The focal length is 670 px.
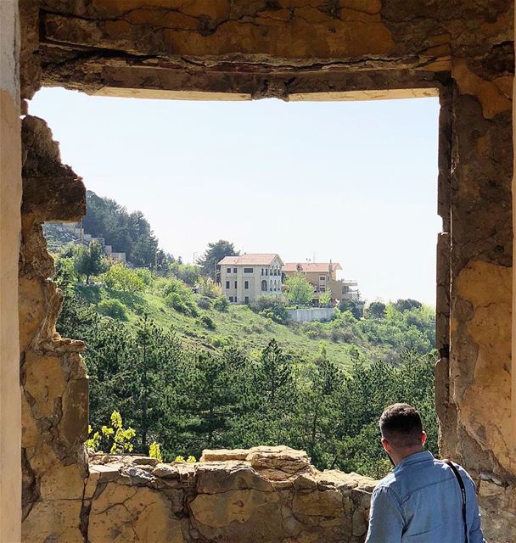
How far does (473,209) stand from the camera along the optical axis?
3234mm

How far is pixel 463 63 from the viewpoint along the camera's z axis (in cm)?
328

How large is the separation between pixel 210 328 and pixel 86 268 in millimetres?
8267

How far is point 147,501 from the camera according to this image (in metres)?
3.39

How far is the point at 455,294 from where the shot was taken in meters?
3.28

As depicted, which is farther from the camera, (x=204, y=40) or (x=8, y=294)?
(x=204, y=40)

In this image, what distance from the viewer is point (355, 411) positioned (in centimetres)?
1744

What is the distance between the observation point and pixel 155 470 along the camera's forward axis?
3463 millimetres

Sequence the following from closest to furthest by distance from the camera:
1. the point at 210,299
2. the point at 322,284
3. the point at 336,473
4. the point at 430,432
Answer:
the point at 336,473 < the point at 430,432 < the point at 210,299 < the point at 322,284

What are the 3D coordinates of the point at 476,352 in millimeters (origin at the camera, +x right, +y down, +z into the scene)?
(1037, 385, 3193)

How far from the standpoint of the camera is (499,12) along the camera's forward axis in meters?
3.23

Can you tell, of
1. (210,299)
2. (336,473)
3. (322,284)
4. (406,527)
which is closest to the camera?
(406,527)

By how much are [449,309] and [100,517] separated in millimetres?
2016

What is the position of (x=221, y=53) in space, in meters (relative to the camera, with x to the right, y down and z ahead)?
(-0.18, -1.09, 3.37)

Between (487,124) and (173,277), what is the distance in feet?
165

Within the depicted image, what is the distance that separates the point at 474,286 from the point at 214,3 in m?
1.90

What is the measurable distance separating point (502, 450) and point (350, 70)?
6.61 ft

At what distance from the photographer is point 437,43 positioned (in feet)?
10.9

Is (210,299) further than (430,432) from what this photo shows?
Yes

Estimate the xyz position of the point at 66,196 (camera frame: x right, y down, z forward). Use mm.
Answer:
(-931, -365, 3271)

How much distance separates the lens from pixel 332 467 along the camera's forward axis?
1639 centimetres

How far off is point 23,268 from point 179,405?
482 inches

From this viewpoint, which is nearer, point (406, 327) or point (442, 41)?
point (442, 41)
